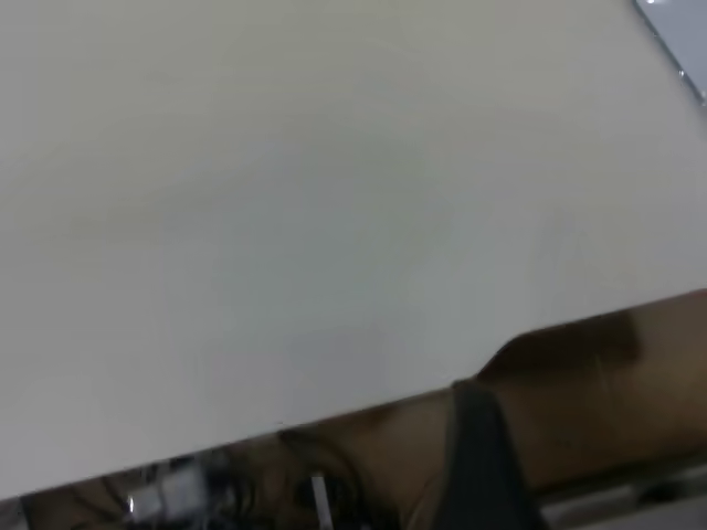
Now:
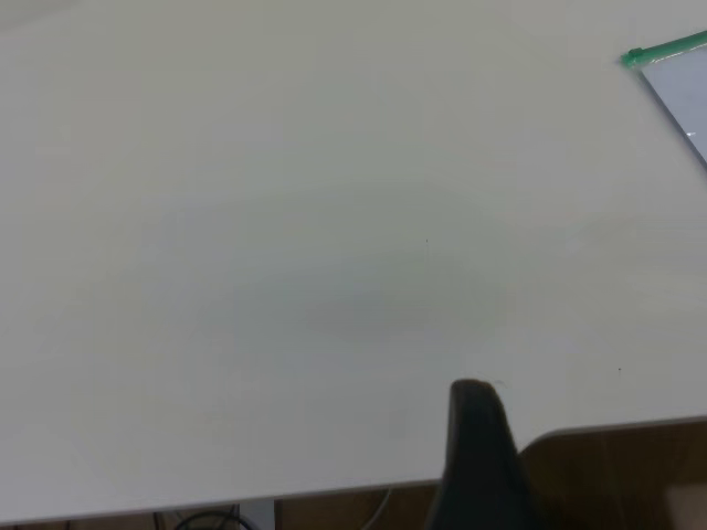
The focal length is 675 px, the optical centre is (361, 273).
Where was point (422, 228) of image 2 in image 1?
[375, 142]
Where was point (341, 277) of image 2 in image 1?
[301, 207]
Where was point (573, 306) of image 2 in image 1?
[532, 204]
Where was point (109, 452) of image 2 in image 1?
[109, 412]
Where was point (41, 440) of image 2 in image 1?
[41, 410]
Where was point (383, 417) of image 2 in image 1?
[362, 341]
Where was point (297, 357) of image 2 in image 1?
[271, 295]
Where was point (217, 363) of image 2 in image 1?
[194, 313]
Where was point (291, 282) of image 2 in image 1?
[251, 219]
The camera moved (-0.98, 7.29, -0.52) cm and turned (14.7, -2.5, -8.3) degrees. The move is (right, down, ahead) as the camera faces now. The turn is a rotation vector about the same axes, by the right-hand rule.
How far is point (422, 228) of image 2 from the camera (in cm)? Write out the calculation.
Match in image 1: (375, 142)
Lens distortion: small
Without the rotation = (375, 142) rotated by (-14.7, 2.5, 8.3) degrees = (410, 322)
Shift in y = 322 − 228 = 94 px
Pixels from centre = 322 − 273 = 49 px
Depth = (focal length × move down − pixels from centre × move ahead) / shift = (675 × 7.29 − 49 × (-0.52)) / 94 = (4920.75 − (-25.48)) / 94 = 4946.23 / 94 = 52.6 cm
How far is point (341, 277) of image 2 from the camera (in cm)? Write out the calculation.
Match in image 1: (301, 207)
Lens distortion: small
Without the rotation = (301, 207) rotated by (-14.7, 2.5, 8.3) degrees = (328, 375)
Shift in y = 375 − 277 = 98 px
Pixels from centre = 375 − 273 = 102 px
Depth = (focal length × move down − pixels from centre × move ahead) / shift = (675 × 7.29 − 102 × (-0.52)) / 98 = (4920.75 − (-53.04)) / 98 = 4973.79 / 98 = 50.8 cm
